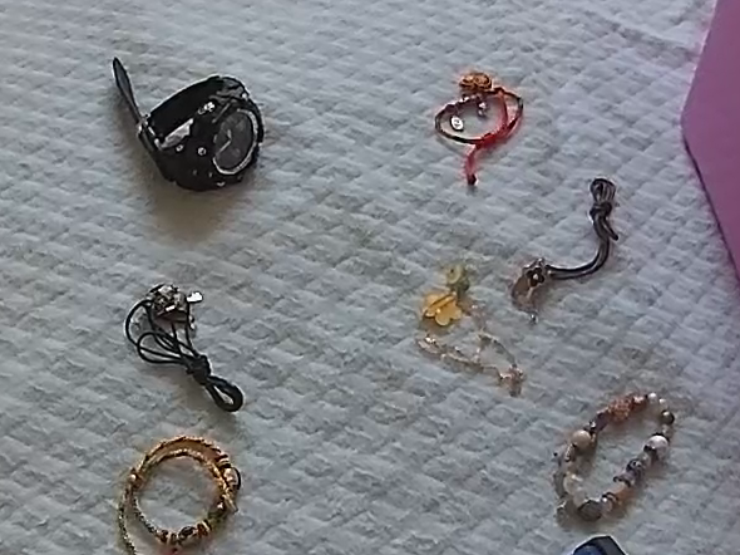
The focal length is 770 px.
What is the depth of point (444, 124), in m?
0.47
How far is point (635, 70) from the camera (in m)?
0.50
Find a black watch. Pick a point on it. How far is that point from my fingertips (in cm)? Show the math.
Where the fingertips would meet: at (254, 525), depth ≈ 13.1 cm
Black watch: at (202, 133), depth ≈ 41.4 cm
Ahead = object depth - fingertip depth = 41.4 - 13.1 = 28.3 cm
Right of the fingertips ≈ -2.9 cm
Down from the fingertips ≈ -14.0 cm
Straight-line distance = sqrt(ahead^2 + right^2 + down^2) = sqrt(28.3^2 + (-2.9)^2 + (-14.0)^2) = 31.7 cm
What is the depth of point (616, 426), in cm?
35.6
